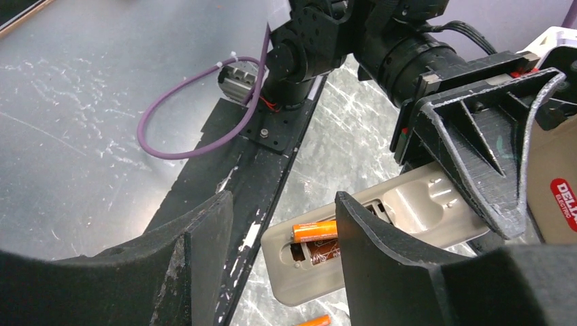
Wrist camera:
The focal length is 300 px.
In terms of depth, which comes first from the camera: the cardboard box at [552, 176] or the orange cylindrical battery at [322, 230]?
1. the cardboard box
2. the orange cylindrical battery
2.
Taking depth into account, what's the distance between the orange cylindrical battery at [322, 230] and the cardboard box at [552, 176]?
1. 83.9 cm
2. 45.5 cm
2.
